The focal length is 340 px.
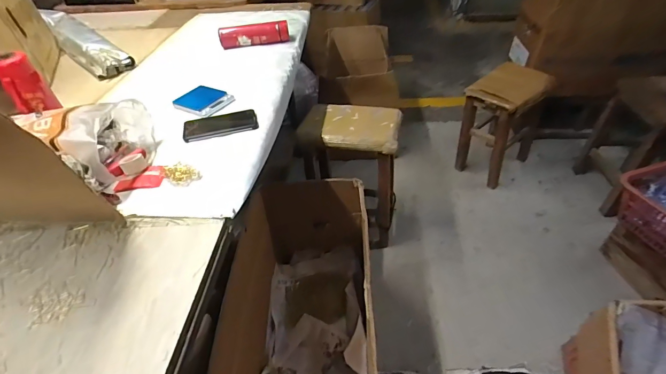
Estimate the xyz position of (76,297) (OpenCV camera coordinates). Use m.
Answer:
(-0.368, 0.159, 0.490)

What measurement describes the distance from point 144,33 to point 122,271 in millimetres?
1175

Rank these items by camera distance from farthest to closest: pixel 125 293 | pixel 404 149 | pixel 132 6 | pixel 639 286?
pixel 404 149
pixel 132 6
pixel 639 286
pixel 125 293

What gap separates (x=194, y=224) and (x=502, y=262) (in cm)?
134.2

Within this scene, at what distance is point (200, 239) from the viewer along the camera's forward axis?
0.553m

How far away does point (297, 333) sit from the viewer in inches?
41.97

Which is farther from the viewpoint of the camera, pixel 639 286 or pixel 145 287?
pixel 639 286

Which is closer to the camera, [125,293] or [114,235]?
[125,293]

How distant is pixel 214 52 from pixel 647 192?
5.735ft

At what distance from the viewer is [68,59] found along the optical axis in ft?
3.783

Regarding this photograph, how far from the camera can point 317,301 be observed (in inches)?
47.08

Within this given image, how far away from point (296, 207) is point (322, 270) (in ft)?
0.893

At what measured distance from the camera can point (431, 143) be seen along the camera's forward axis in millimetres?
2097

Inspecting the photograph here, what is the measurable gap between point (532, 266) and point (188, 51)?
1642 millimetres

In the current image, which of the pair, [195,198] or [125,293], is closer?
[125,293]

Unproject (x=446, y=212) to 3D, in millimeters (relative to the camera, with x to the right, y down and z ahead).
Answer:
(551, 126, 1663)

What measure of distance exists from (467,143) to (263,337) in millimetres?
1316

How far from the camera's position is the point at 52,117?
2.083 feet

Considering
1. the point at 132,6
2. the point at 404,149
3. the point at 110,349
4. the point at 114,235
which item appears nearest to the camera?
the point at 110,349

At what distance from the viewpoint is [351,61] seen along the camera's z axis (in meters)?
2.098

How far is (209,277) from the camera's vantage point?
51.2 cm

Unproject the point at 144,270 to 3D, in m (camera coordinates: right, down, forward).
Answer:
(-0.288, 0.127, 0.520)

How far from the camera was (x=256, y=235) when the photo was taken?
98.4 cm
